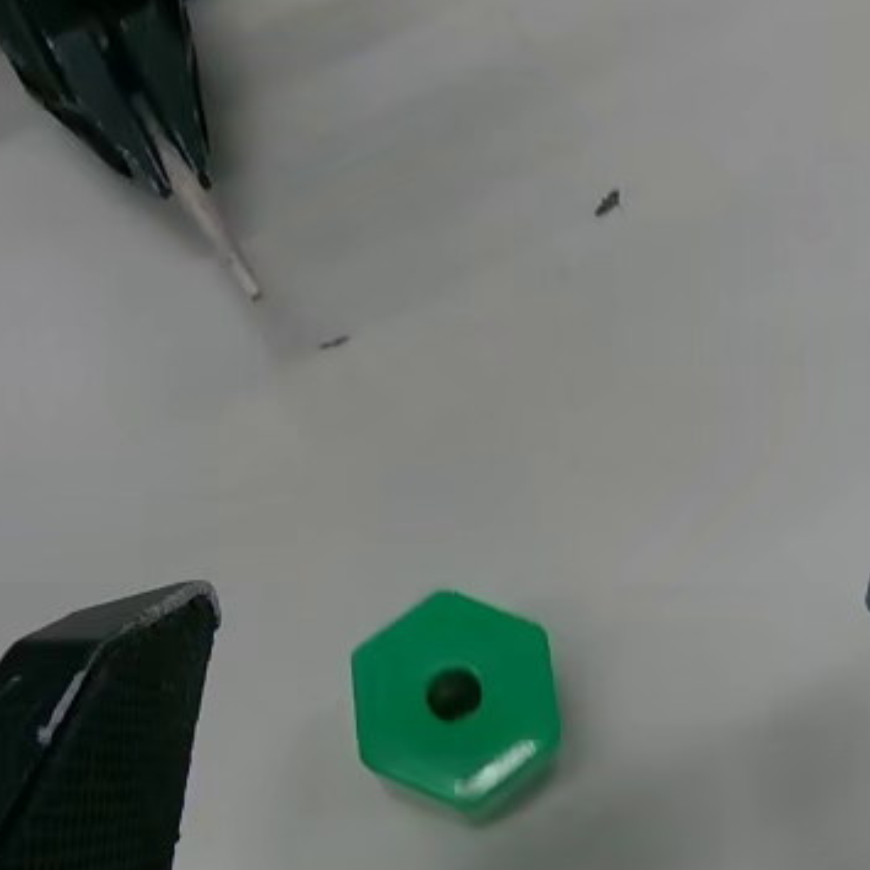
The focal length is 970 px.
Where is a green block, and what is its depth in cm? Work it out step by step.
Pixel: (458, 701)
Edge pixels: (355, 656), (558, 744)
Size in the image = √((558 - 355)² + (744 - 656)²) = 221 px
Physical size ≈ 3.4 cm
Depth = focal length · physical size / size in the image = 970 · 3.4 / 221 = 14.9 cm
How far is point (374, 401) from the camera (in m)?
0.194
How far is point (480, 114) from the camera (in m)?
0.221
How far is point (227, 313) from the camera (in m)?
0.204
